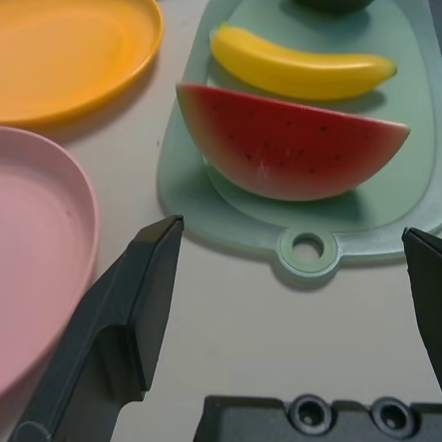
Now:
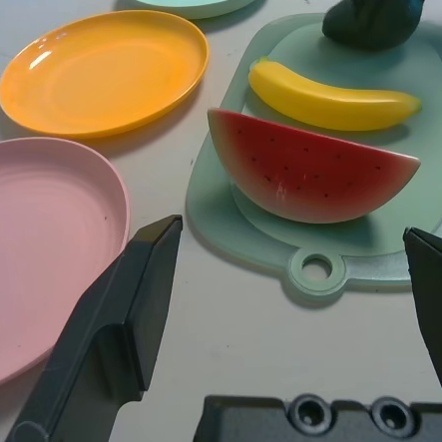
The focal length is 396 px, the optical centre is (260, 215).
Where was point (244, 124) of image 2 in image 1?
[219, 98]
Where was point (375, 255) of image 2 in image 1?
[366, 229]
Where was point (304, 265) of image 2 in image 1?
[294, 246]
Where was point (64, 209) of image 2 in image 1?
[18, 206]
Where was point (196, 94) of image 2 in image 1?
[152, 67]
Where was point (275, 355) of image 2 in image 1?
[274, 344]
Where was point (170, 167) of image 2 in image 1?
[134, 150]
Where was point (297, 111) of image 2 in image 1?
[268, 81]
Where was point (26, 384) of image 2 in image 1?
[0, 409]
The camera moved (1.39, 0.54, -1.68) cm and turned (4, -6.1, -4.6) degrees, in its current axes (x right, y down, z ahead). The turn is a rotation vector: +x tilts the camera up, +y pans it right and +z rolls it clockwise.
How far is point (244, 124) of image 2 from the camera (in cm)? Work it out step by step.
Match in image 1: (219, 98)
Lens distortion: small
With the camera's turn undone = (219, 98) rotated by (-4, 6.1, 4.6) degrees = (270, 127)
Parallax in x = 270 - 244 = 26 px
Pixels from centre = 270 - 260 = 10 px
Depth = (focal length * move right - pixels from centre * move ahead) / parallax = (396 * 1.39 - 10 * (-1.68)) / 26 = (550.44 - (-16.8)) / 26 = 567.24 / 26 = 21.8 cm
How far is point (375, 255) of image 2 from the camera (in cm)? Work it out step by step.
Match in image 1: (366, 229)
Lens distortion: small
With the camera's turn undone = (366, 229) rotated by (-4, 6.1, 4.6) degrees = (411, 268)
Parallax in x = 411 - 375 = 36 px
Pixels from centre = 411 - 260 = 151 px
Depth = (focal length * move right - pixels from centre * move ahead) / parallax = (396 * 1.39 - 151 * (-1.68)) / 36 = (550.44 - (-253.68)) / 36 = 804.12 / 36 = 22.3 cm
